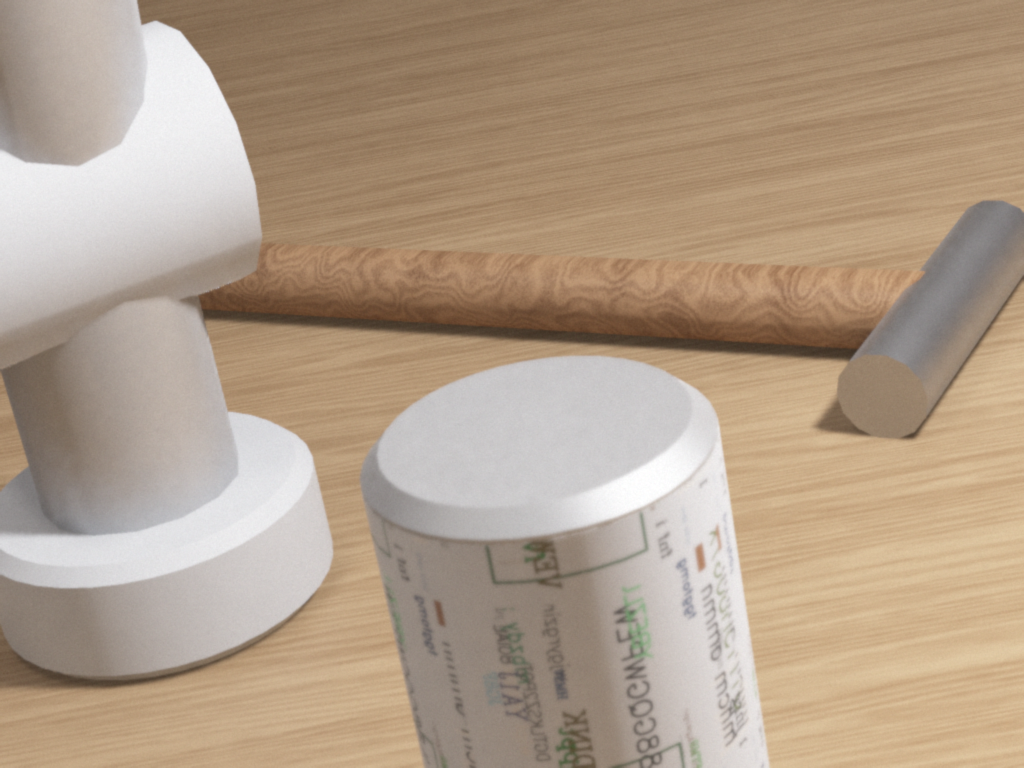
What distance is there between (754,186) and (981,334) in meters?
0.178

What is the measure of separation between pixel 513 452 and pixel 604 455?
17mm

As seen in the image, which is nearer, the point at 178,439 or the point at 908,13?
the point at 178,439

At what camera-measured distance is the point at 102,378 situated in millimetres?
573

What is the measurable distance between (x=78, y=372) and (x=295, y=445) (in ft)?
0.242

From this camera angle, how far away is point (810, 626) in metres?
0.560

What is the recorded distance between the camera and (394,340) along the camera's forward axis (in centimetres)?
76.2

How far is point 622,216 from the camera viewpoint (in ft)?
2.713

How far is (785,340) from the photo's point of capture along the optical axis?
69.6cm

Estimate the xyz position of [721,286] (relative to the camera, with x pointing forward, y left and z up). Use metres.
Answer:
(0.699, -0.065, 0.030)

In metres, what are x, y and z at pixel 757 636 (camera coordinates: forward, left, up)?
(0.560, -0.061, -0.063)

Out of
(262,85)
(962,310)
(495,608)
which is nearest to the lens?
(495,608)

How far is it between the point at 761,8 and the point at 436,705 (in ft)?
2.193

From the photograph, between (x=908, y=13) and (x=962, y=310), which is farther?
(x=908, y=13)

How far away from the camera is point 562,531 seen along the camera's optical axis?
0.382m

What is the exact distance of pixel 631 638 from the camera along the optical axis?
0.394 meters

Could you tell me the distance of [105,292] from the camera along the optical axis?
1.833ft
